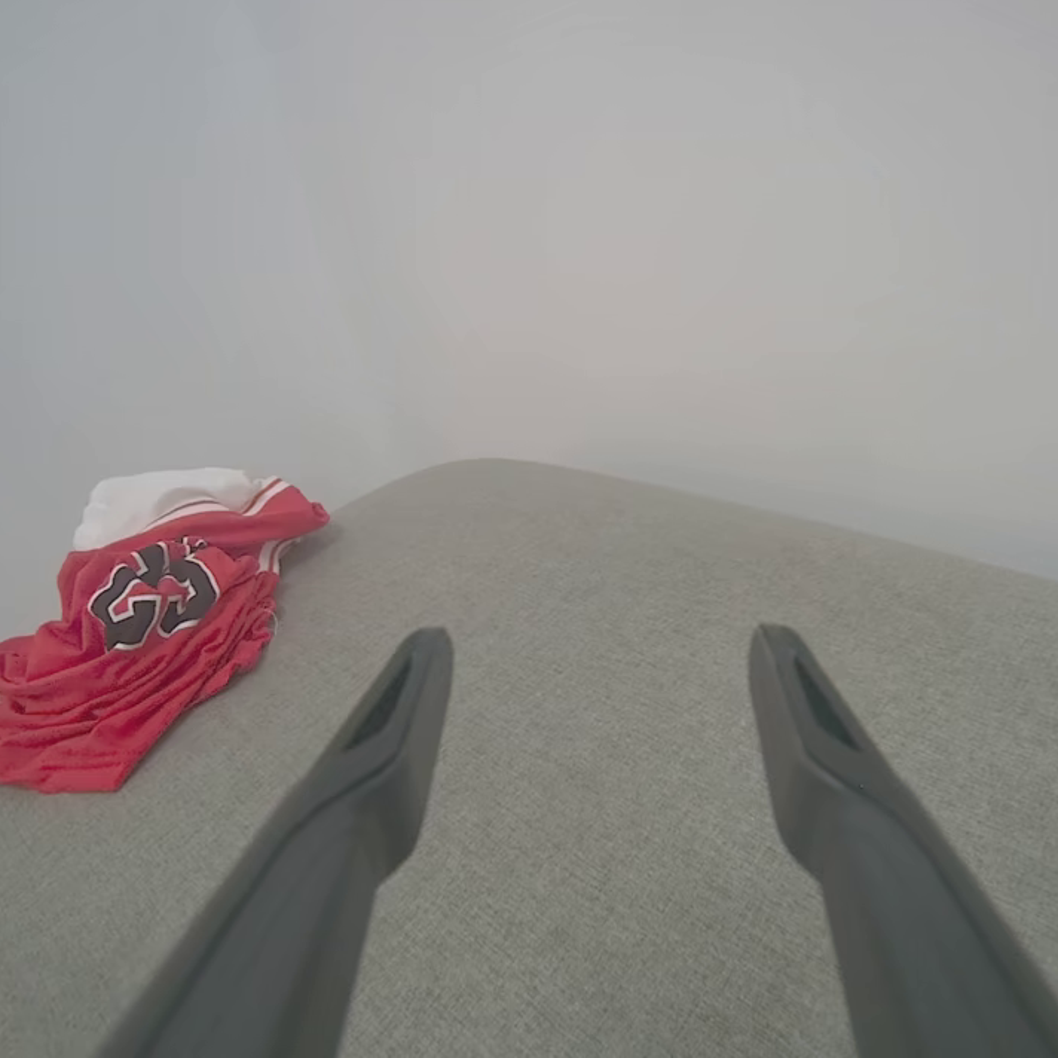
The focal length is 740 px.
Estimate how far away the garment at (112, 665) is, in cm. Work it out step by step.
True span ≈ 21.3 cm
Endpoints: (30, 785), (243, 476)
Apparent span = √((243 − 30)² + (785 − 476)²) = 375 px
Distance = focal length × true span / apparent span = 740 × 21.3 / 375 = 42.0 cm
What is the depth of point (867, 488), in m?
0.571
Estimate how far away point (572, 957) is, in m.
0.241
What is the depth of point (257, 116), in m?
0.854
